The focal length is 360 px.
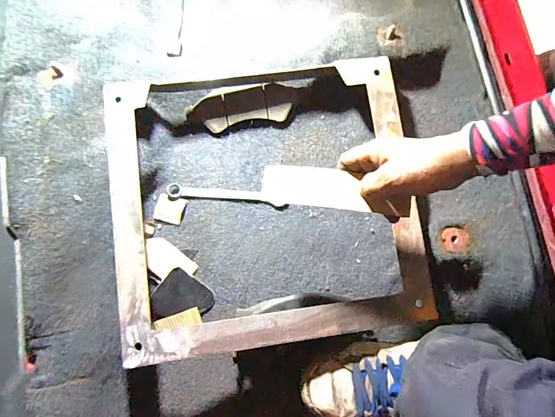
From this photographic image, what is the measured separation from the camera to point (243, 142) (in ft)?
1.846

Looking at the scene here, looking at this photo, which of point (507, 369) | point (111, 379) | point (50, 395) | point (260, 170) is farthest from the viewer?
point (260, 170)

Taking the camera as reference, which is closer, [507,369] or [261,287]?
[507,369]

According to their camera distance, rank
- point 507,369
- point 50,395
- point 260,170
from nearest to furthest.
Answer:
point 507,369 < point 50,395 < point 260,170

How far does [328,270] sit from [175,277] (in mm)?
220

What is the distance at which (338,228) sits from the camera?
0.543m

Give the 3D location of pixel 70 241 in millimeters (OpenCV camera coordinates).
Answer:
(-259, 41, 451)

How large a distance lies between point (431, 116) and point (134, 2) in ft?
1.634

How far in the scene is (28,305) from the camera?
0.424m

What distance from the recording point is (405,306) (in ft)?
1.536

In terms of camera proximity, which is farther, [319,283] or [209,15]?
[209,15]

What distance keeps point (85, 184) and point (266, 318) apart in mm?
291

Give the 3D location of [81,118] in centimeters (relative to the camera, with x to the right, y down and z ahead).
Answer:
(-26.4, -12.1, 48.4)

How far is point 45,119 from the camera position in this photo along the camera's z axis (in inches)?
18.36

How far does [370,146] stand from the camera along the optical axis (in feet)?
1.266

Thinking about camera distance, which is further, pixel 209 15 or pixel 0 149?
pixel 209 15

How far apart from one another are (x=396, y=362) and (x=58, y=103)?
54.8 cm

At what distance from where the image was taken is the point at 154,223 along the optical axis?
0.530 metres

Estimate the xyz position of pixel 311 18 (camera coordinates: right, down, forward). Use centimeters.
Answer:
(5.6, -31.6, 60.0)

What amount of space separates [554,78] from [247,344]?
569mm

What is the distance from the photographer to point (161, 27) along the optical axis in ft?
1.963

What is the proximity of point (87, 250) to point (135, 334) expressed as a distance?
0.405ft

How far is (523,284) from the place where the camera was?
448 millimetres
